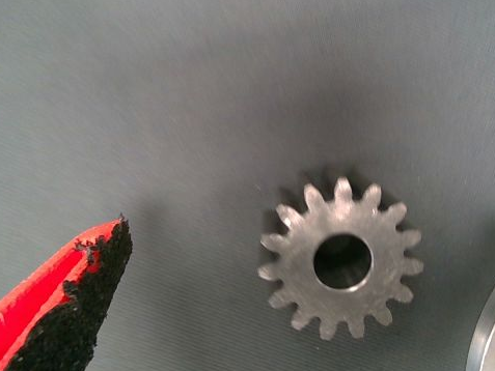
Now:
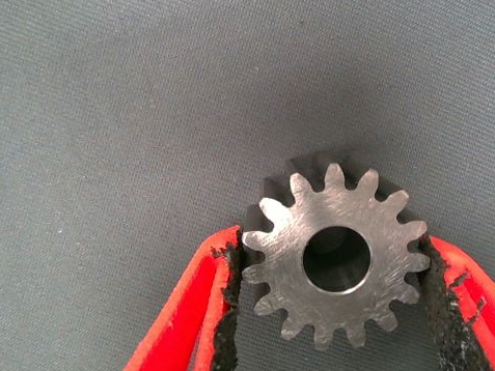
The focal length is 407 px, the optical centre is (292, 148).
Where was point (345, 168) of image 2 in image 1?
[351, 181]
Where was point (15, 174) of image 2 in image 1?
[64, 179]
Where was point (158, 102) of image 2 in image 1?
[192, 117]
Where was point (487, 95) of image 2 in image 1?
[484, 117]
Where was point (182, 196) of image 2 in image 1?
[211, 201]
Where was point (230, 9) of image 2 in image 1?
[259, 37]
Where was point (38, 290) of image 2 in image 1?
hidden
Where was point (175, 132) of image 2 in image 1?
[207, 144]
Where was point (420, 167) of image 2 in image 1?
[423, 180]
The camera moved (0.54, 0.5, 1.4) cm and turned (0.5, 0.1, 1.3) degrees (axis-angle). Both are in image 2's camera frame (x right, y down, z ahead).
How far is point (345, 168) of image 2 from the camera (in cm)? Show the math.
Match in image 1: (351, 181)
Lens distortion: small
Without the rotation = (351, 181) rotated by (-0.5, -0.1, -1.3) degrees = (351, 183)
Shift in y = 183 - 168 = 15 px
Pixels from centre = 183 - 148 = 35 px
Depth = (focal length * move down - pixels from centre * move ahead) / shift = (407 * 0.5 - 35 * 1.4) / 15 = (203.5 - 49) / 15 = 154.5 / 15 = 10.3 cm
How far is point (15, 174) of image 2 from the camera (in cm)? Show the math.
Match in image 1: (64, 179)
Lens distortion: small
Without the rotation = (64, 179) rotated by (-0.5, -0.1, -1.3) degrees = (64, 188)
Shift in x = 64 - 15 = 49 px
Pixels from centre = 64 - 292 = -228 px
Depth = (focal length * move right - pixels from centre * move ahead) / shift = (407 * 0.54 - (-228) * 1.4) / 49 = (219.78 - (-319.2)) / 49 = 538.98 / 49 = 11.0 cm
